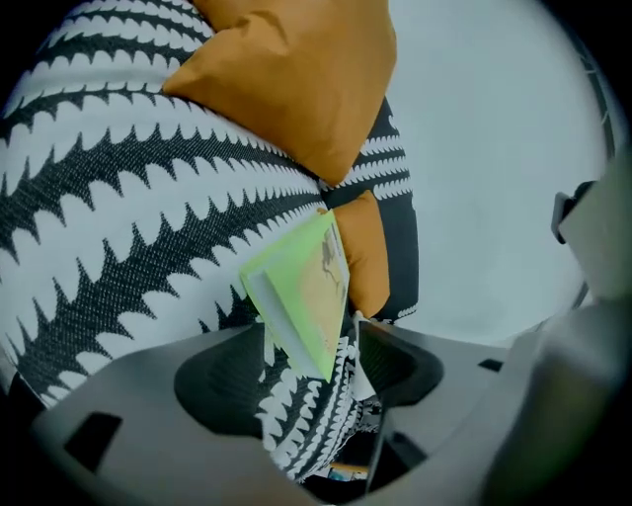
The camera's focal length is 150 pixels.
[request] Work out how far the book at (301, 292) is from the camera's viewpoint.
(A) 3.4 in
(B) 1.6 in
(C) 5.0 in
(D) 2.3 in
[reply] (C)
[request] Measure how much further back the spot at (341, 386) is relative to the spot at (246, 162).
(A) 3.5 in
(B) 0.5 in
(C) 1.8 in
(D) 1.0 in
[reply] (A)
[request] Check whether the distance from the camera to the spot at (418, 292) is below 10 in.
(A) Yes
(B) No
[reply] (B)
